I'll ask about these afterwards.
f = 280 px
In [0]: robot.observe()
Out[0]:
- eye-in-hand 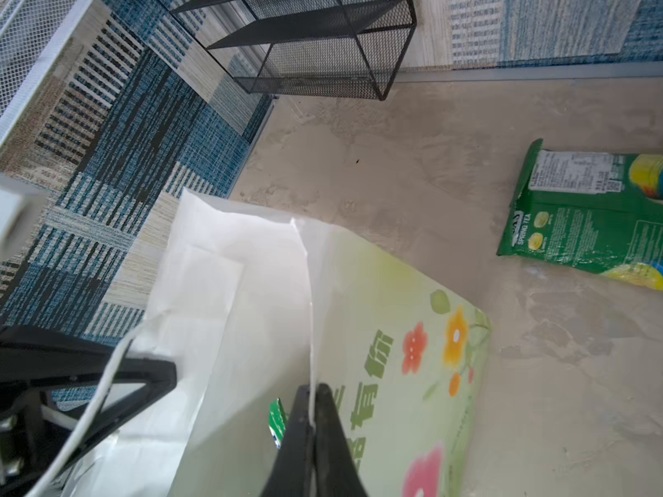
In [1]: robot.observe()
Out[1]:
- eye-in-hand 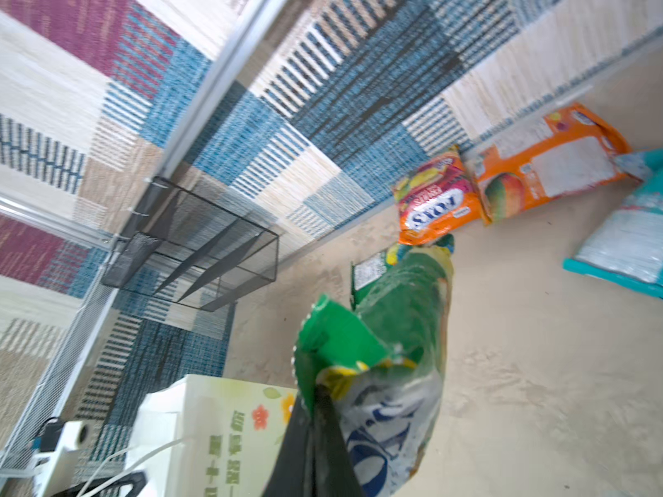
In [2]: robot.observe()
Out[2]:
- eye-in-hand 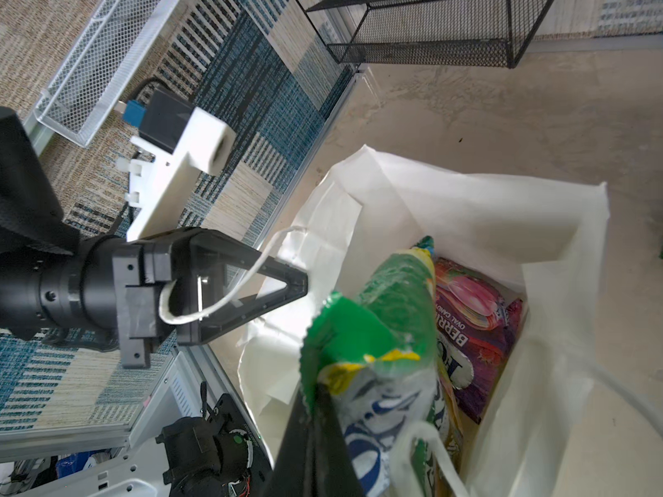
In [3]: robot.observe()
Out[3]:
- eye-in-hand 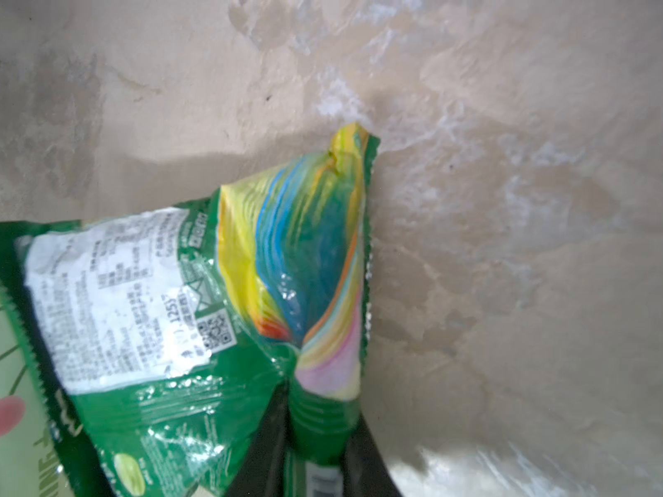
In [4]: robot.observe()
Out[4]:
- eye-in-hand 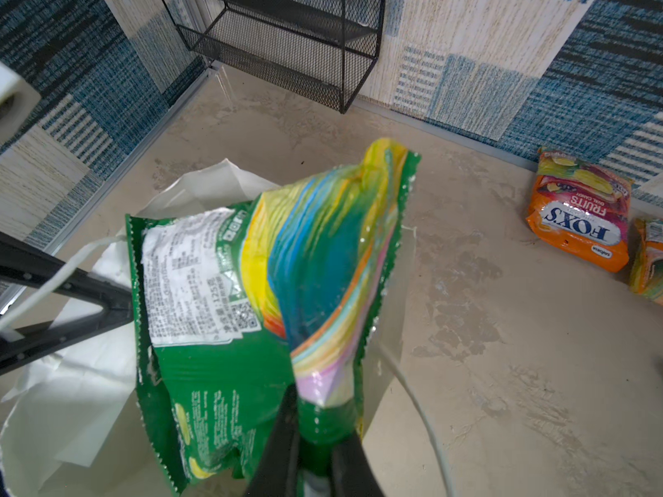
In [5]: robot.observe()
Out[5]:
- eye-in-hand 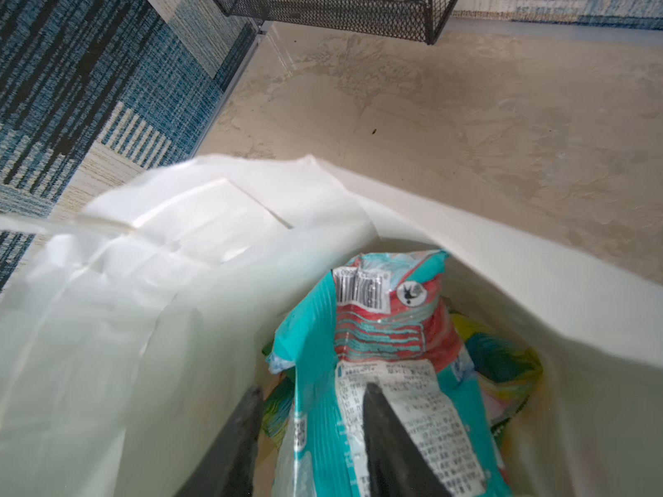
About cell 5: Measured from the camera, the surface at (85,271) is 100 millimetres away.
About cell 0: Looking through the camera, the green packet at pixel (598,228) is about 294 millimetres away.
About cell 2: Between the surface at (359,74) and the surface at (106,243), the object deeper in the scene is the surface at (359,74).
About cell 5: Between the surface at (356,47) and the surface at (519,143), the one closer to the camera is the surface at (519,143).
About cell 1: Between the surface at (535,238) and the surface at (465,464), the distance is 269 millimetres.
